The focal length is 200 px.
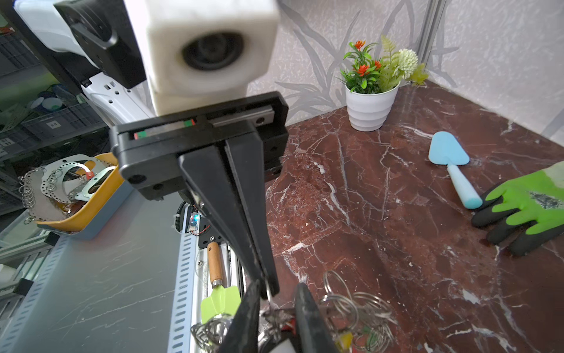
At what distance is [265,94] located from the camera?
0.130m

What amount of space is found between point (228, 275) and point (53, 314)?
38.5 centimetres

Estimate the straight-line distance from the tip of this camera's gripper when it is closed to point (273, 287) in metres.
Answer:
0.007

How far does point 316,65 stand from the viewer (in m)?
0.653

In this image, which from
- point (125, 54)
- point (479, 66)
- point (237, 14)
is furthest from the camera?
point (479, 66)

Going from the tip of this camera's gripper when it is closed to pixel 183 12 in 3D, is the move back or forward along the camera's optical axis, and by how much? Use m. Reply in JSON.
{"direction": "back", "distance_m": 0.051}

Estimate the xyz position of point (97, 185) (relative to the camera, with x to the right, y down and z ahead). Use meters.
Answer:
(-0.522, 0.021, 0.586)

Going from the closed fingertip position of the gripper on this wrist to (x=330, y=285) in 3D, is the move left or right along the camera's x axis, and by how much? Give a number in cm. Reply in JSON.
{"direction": "right", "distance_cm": 9.7}

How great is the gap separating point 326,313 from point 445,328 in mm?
302

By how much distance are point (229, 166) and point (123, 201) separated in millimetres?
650

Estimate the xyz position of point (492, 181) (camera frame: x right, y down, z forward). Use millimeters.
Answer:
(439, 6, 399)

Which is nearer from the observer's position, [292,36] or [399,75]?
[399,75]

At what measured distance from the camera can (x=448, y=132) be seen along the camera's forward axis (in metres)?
0.504

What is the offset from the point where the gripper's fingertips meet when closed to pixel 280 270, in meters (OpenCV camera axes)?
(0.013, 0.113, 0.283)

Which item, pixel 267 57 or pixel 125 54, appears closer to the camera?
pixel 267 57

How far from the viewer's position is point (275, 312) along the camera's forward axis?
10.5cm

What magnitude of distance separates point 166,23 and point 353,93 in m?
0.535

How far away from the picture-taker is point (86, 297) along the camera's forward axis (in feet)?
1.392

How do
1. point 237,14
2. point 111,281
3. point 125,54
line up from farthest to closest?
point 111,281
point 125,54
point 237,14

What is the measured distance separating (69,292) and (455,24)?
3.884 feet

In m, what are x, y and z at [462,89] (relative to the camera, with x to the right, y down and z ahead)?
(0.575, -0.254, 0.607)

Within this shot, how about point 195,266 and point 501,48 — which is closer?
point 195,266

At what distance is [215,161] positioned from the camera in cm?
10.3

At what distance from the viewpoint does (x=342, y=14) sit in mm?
579

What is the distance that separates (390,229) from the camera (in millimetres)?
383

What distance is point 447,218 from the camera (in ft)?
1.222

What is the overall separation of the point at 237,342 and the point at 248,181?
6.5cm
